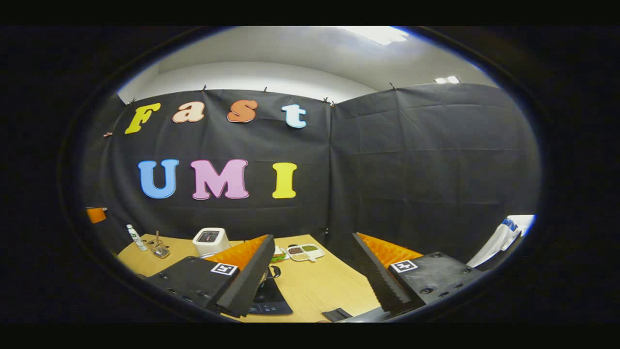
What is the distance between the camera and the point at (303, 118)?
It's 1041 millimeters away.
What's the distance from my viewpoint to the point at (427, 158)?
The depth is 539 millimeters.
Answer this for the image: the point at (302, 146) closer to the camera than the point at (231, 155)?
nope
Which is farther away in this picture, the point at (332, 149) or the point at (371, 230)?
My answer is the point at (332, 149).
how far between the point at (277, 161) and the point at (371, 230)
I'd say 806 millimeters.
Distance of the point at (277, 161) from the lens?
974 millimeters, roughly.
